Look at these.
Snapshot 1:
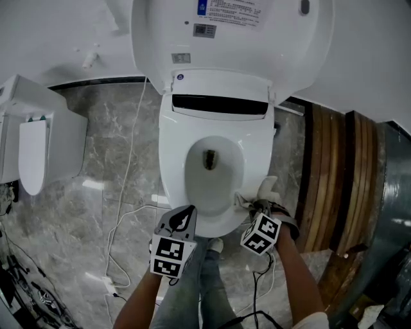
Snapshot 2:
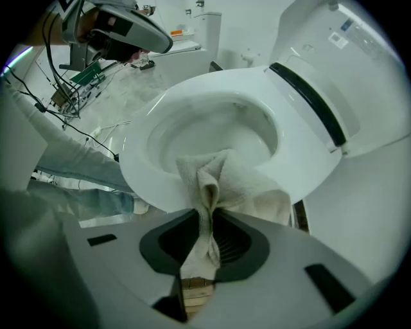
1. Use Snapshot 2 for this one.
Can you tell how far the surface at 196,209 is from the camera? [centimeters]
7.9 cm
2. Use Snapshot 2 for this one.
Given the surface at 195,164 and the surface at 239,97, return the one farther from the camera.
the surface at 239,97
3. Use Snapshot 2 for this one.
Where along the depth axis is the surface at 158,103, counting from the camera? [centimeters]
19.5 cm
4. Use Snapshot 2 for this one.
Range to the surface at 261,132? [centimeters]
32.7 cm
